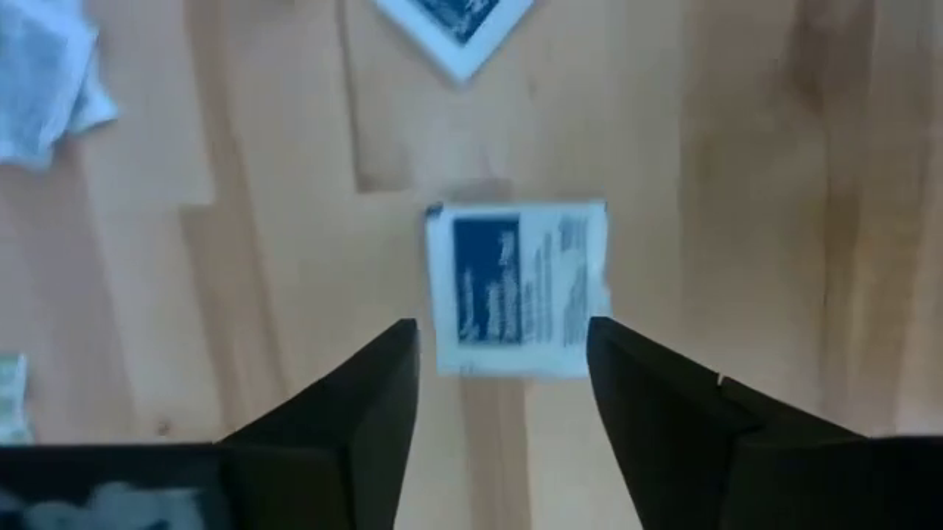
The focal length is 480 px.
The width across the small square white-blue packet at (519,289) works out to 5.0 centimeters.
The small square white-blue packet at (519,289) sits 13.7 centimeters from the camera.
